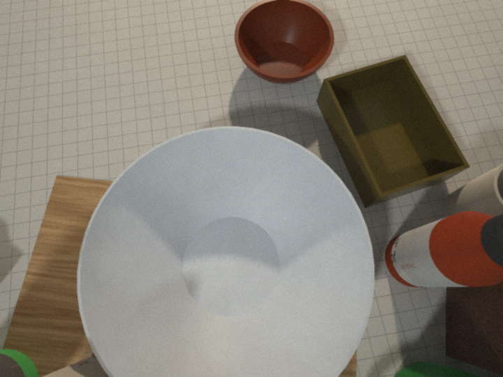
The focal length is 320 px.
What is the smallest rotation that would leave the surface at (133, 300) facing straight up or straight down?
42°
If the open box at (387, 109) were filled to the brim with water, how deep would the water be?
0.034 meters
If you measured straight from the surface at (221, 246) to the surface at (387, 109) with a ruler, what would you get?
0.217 meters
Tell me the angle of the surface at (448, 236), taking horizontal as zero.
67°
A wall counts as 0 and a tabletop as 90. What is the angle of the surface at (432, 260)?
1°
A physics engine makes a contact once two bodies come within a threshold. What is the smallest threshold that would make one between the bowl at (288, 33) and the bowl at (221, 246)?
0.071 meters
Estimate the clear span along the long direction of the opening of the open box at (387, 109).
0.116 meters
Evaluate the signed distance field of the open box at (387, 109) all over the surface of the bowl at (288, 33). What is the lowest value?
0.011 meters
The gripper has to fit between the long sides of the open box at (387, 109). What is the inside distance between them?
0.078 meters
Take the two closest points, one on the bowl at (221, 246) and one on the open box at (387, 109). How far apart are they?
0.039 meters
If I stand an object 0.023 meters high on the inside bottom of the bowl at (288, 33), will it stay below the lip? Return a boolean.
true
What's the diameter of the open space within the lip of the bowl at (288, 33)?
0.090 meters
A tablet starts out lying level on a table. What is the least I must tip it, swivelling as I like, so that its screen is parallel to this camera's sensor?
17°
